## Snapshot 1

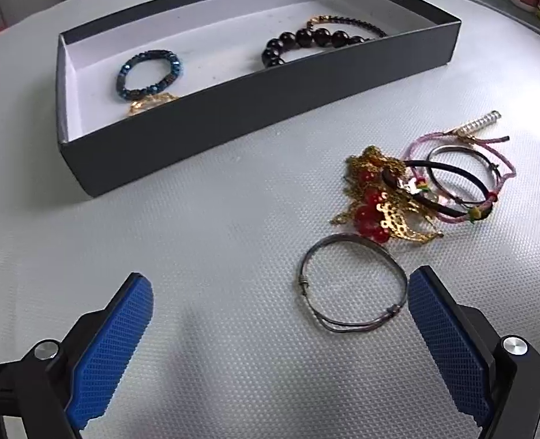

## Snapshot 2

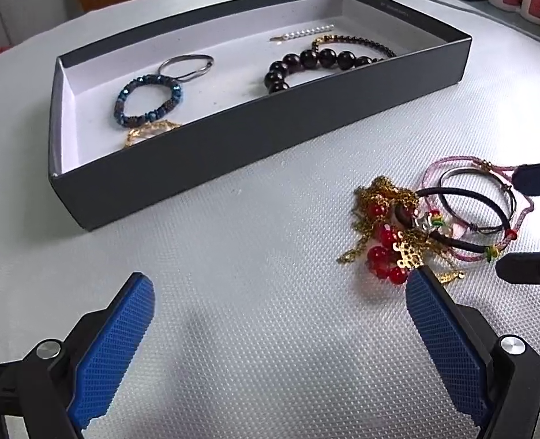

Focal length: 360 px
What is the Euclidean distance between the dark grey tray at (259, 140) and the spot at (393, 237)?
approximately 0.088 m

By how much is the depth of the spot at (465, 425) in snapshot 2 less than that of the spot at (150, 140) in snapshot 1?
0.068 m

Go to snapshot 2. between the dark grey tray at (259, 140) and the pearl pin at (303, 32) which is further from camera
the pearl pin

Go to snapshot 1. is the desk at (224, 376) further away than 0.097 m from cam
yes

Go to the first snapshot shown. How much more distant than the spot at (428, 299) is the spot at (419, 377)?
approximately 0.028 m

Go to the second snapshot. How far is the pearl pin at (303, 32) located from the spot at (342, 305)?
approximately 0.259 m

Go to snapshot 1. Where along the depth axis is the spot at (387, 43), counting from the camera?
approximately 0.200 m

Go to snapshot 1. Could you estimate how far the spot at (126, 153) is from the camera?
approximately 0.170 m

